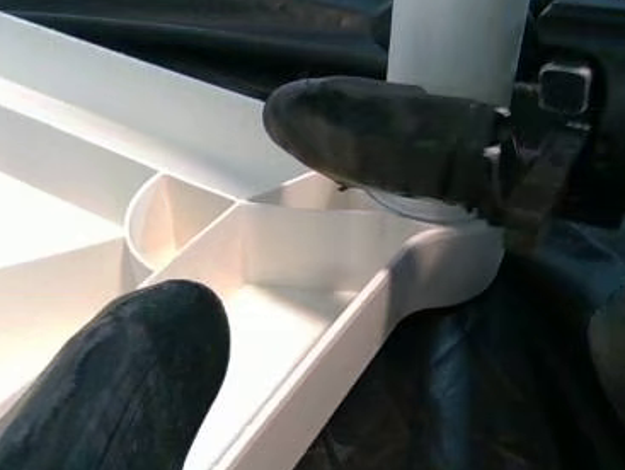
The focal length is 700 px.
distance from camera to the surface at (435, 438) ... 18.4 cm
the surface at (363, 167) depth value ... 17.5 cm
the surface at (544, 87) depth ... 15.2 cm
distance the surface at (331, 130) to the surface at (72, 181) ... 11.1 cm
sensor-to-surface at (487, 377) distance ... 20.2 cm
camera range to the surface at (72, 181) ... 24.3 cm
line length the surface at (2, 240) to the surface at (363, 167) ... 12.8 cm
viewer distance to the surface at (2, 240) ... 23.0 cm
